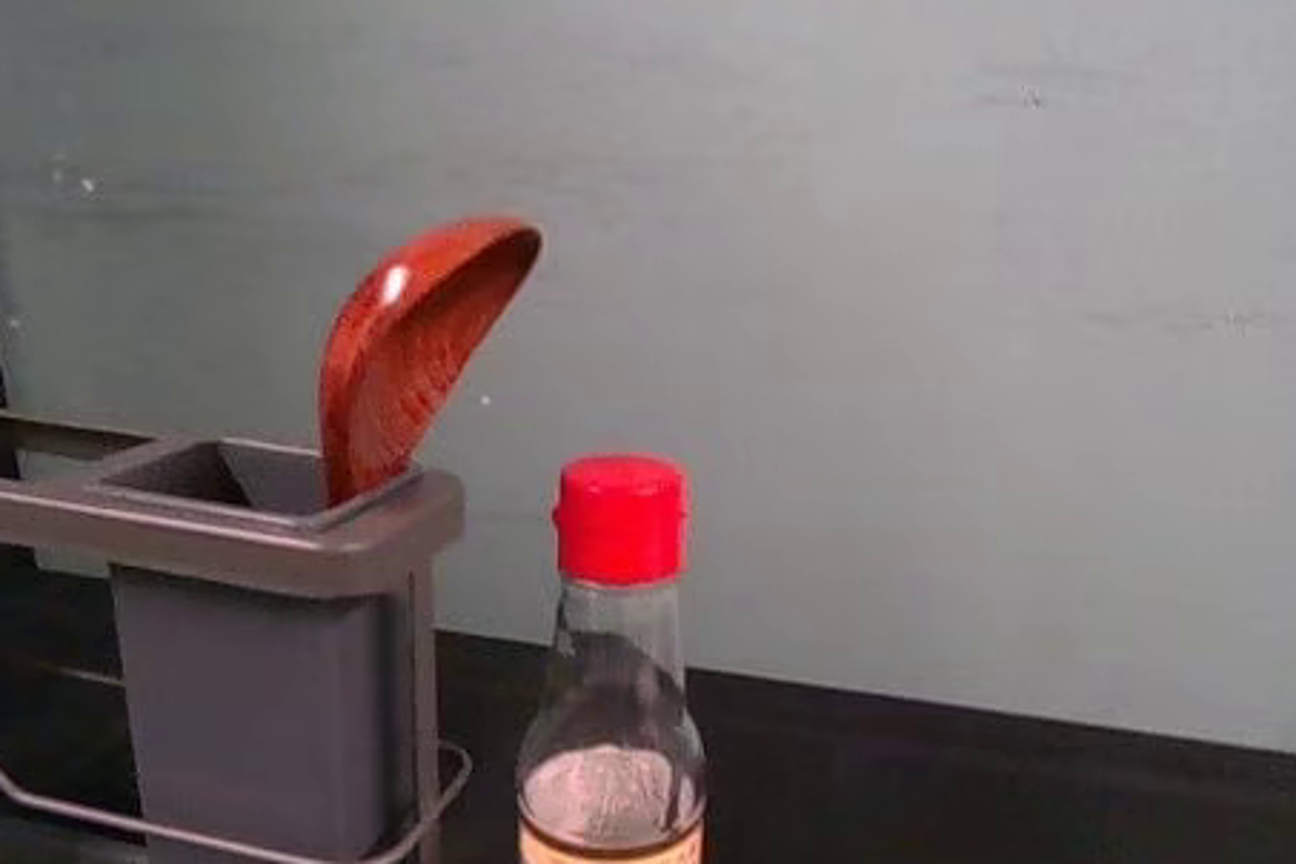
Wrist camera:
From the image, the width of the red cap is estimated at 0.027 m.
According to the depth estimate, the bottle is 0.254 m from the camera.
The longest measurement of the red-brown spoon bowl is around 0.061 m.
